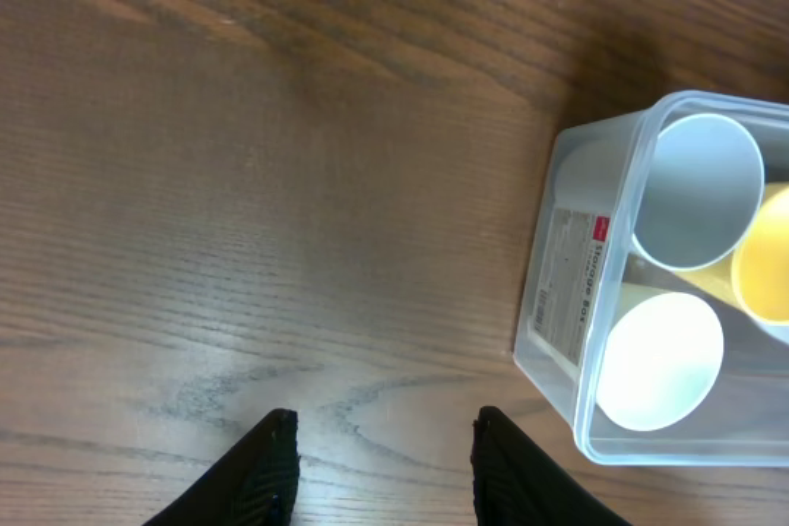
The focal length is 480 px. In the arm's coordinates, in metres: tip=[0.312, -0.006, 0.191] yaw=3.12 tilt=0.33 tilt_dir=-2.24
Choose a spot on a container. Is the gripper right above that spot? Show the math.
Container: at (761, 422)
Going straight down, the gripper lands at: (307, 256)
Gap right in the image ≈ 0.371 m
Gap up in the image ≈ -0.151 m
Image right, in the arm's axes = (cos(yaw), sin(yaw)) = (cos(3.12), sin(3.12)) = (-1.000, 0.022)
Image up, in the arm's axes = (-sin(yaw), cos(yaw)) = (-0.022, -1.000)
Move = gap right × image right + gap up × image up = 0.371 × (-1.000, 0.022) + (-0.151) × (-0.022, -1.000) = (-0.368, 0.159) m
Goal = tip + move = (0.312, -0.006) + (-0.368, 0.159) = (-0.056, 0.153) m
Distance to move = √((-0.368)² + 0.159²) = 0.401 m
Lined up (within 0.02 m)? 0.401 ≥ 0.02, so no
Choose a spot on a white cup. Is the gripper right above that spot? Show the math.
White cup: at (665, 348)
Going straight down, the gripper lands at: (307, 256)
Gap right in the image ≈ 0.179 m
Gap up in the image ≈ -0.038 m
Image right, in the arm's axes = (cos(yaw), sin(yaw)) = (cos(3.12), sin(3.12)) = (-1.000, 0.022)
Image up, in the arm's axes = (-sin(yaw), cos(yaw)) = (-0.022, -1.000)
Move = gap right × image right + gap up × image up = 0.179 × (-1.000, 0.022) + (-0.038) × (-0.022, -1.000) = (-0.178, 0.042) m
Goal = tip + move = (0.312, -0.006) + (-0.178, 0.042) = (0.134, 0.036) m
Distance to move = √((-0.178)² + 0.042²) = 0.183 m
Lined up (within 0.02 m)? 0.183 ≥ 0.02, so no
